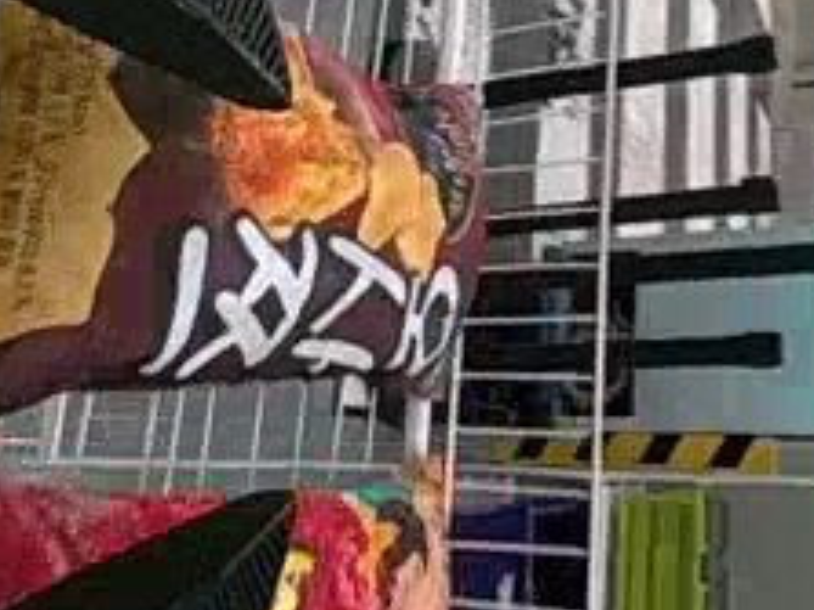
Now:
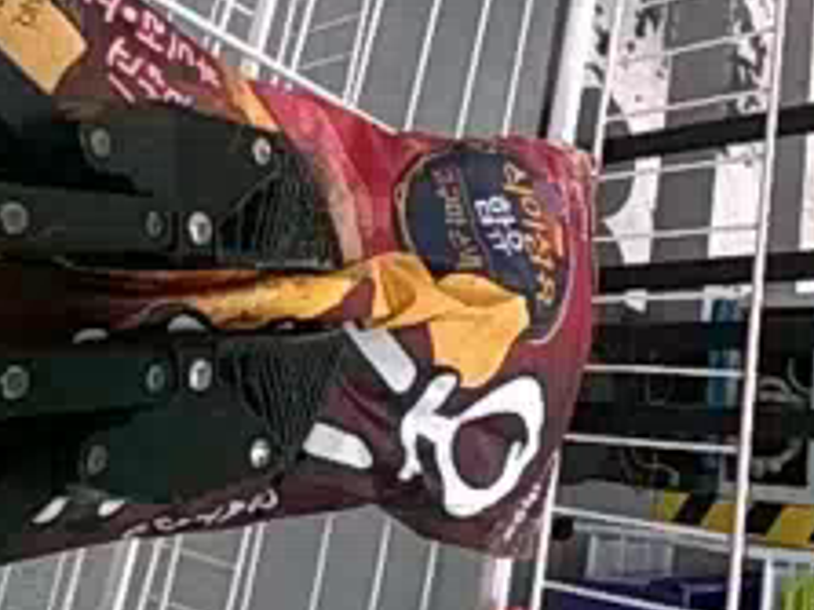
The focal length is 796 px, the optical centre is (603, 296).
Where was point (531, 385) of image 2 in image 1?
[451, 273]
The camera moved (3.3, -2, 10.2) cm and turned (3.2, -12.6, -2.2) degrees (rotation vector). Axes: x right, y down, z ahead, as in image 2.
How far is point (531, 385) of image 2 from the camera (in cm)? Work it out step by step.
Match in image 1: (451, 273)
Lens distortion: small
Corrected for the turn = (451, 273) rotated by (-3.2, 12.6, 2.2) degrees = (628, 315)
Disparity in x = 628 - 531 = 97 px
Pixels from centre = 628 - 603 = 25 px
Depth = (focal length * move right - pixels from centre * move ahead) / disparity = (796 * 3.3 - 25 * 10.2) / 97 = (2626.8 - 255) / 97 = 2371.8 / 97 = 24.5 cm
